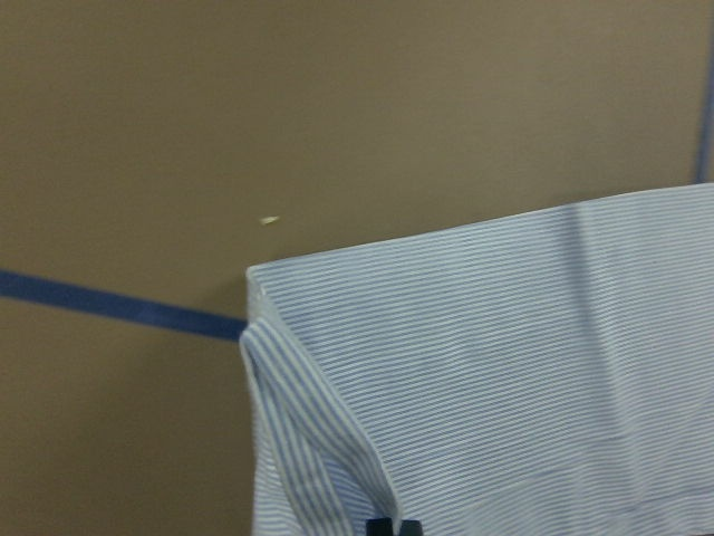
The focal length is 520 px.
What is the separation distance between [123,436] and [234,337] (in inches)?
2.34

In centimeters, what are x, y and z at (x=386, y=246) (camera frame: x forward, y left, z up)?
(24.1, -1.3, 1.2)

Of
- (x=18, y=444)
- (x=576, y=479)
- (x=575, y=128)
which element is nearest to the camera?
(x=18, y=444)

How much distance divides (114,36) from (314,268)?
0.429ft

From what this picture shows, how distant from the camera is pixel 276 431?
213 mm

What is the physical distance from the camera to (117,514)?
0.211 meters

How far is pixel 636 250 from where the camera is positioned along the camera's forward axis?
283 mm

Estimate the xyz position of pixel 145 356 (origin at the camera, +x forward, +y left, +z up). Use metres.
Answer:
(0.219, 0.089, -0.036)

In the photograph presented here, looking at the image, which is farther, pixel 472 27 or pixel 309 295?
pixel 472 27

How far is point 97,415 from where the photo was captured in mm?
212

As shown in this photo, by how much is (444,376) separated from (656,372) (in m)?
0.128

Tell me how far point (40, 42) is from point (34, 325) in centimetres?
11.6

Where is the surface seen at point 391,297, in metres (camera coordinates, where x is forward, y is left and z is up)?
(0.239, -0.015, -0.012)

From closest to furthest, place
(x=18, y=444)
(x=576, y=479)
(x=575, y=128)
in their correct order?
1. (x=18, y=444)
2. (x=576, y=479)
3. (x=575, y=128)

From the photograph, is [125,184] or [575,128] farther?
[575,128]

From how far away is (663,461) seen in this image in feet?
0.899

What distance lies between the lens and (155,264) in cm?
22.1

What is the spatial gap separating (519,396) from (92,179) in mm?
216

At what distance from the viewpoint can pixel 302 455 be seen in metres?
0.214

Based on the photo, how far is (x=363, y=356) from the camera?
0.774 feet

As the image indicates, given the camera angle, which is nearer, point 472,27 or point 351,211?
point 351,211

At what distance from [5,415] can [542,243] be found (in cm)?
25.1

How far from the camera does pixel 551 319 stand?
26.1cm
